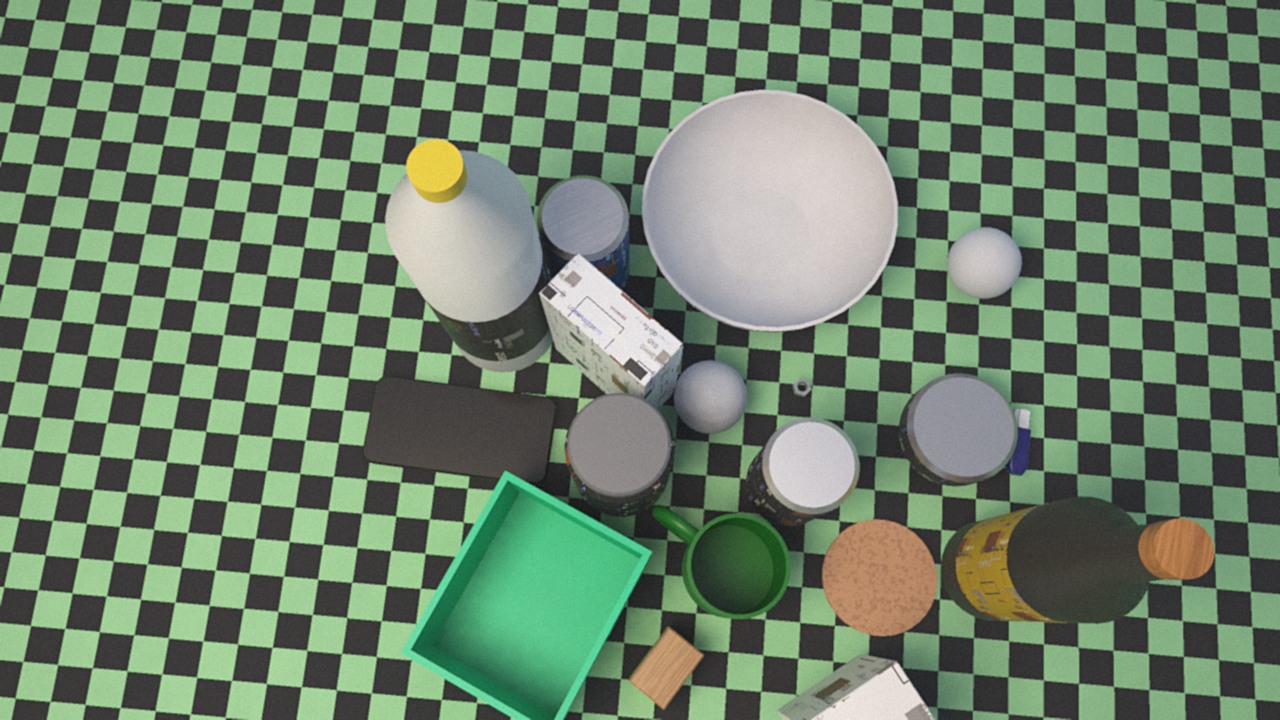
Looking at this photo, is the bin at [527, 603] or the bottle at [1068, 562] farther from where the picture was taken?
bin

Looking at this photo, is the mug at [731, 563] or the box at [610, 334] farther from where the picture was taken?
mug

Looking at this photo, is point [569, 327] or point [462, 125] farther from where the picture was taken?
point [462, 125]

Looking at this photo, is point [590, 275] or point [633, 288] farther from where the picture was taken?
point [633, 288]

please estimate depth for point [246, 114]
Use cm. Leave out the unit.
91.2

